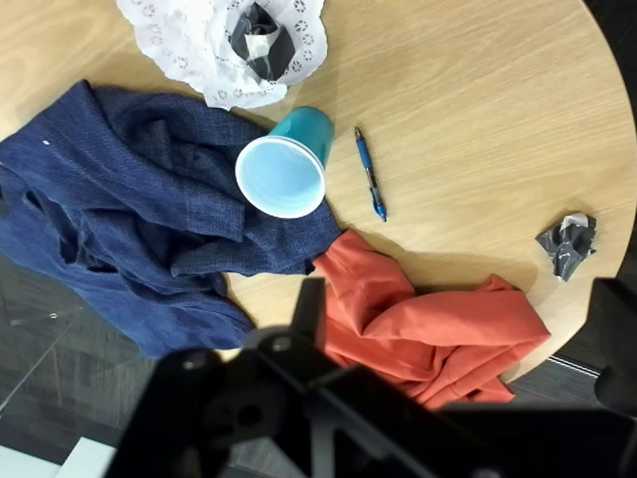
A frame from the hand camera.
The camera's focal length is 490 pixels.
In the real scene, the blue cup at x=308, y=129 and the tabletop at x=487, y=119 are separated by 205 mm, point to point.
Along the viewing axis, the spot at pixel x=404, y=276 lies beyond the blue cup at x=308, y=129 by 168 mm.
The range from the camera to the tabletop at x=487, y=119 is 546 mm.
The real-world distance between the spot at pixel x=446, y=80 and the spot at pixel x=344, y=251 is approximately 272 mm.
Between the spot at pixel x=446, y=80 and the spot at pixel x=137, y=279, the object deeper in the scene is the spot at pixel x=137, y=279.
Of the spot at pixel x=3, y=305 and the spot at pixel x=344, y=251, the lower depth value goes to the spot at pixel x=344, y=251.
